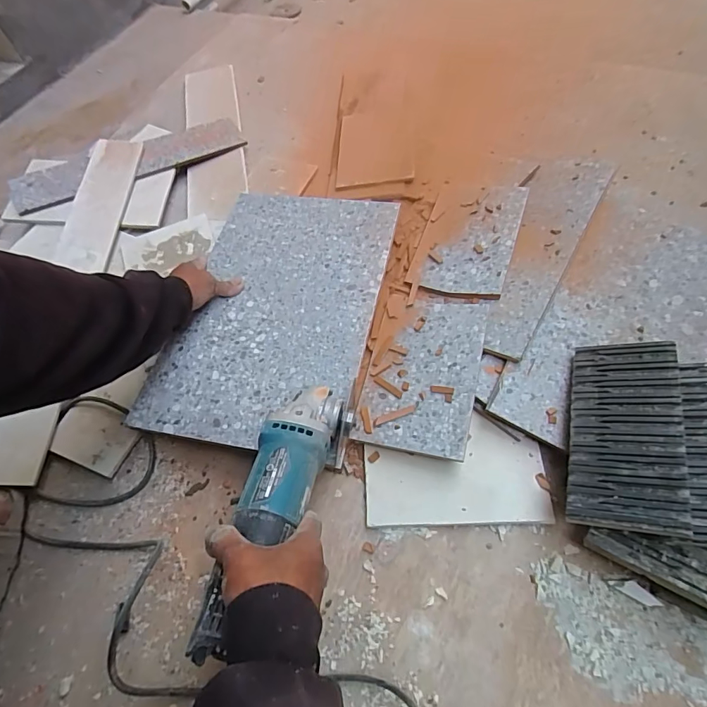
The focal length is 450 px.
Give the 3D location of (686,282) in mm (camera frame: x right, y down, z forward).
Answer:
(427, -92, 577)

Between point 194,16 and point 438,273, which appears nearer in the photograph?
point 438,273

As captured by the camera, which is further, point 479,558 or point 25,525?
point 25,525

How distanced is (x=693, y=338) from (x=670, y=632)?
32.7 centimetres

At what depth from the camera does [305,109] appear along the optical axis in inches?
36.74

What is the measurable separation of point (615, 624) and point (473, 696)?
0.148m

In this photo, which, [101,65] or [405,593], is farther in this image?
[101,65]

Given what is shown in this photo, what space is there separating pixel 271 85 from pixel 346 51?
7.83 inches

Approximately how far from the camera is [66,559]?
1.673ft

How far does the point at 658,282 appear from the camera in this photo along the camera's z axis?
1.895 ft

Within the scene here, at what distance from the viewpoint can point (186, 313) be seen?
0.544 metres

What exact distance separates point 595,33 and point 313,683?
1.314 metres

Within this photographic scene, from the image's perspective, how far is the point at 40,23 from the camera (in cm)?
106.0

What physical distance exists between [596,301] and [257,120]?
0.744m

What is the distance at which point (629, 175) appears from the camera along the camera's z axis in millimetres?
708

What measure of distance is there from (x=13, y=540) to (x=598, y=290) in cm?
75.9

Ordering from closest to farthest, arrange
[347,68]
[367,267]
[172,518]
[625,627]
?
[625,627] → [172,518] → [367,267] → [347,68]

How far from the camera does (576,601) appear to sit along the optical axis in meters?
0.430

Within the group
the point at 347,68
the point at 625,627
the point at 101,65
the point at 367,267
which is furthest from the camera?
the point at 101,65

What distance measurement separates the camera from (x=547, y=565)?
44.9cm

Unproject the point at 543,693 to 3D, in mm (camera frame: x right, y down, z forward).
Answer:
(169, 303, 400)

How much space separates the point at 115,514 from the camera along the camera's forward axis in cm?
53.1

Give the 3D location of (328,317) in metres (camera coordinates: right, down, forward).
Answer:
(-0.031, -0.045, 0.566)
